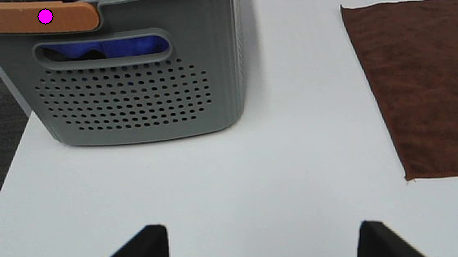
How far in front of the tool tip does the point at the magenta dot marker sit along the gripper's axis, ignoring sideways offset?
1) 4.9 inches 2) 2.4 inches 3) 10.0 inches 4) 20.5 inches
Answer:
3) 10.0 inches
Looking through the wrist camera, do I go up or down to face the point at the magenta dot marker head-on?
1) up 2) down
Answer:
1) up
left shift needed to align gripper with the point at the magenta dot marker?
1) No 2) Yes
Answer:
2) Yes
